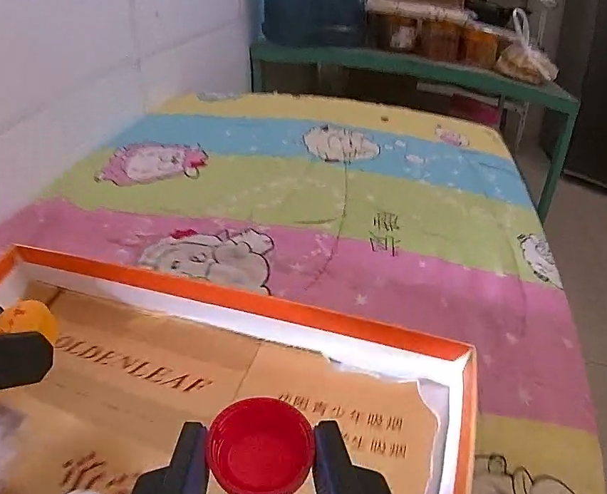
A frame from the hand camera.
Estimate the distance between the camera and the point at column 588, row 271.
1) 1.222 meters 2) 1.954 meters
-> 1
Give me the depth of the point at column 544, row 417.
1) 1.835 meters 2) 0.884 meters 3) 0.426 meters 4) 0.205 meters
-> 4
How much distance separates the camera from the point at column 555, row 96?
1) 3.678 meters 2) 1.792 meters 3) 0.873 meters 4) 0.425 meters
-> 3
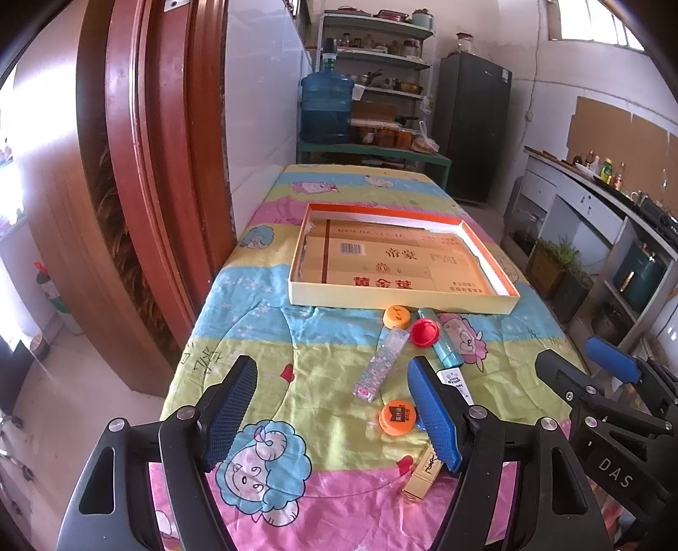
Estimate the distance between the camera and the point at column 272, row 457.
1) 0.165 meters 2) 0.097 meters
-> 1
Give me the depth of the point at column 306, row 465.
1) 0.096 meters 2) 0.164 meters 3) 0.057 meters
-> 2
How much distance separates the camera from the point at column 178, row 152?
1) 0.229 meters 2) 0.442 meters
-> 1
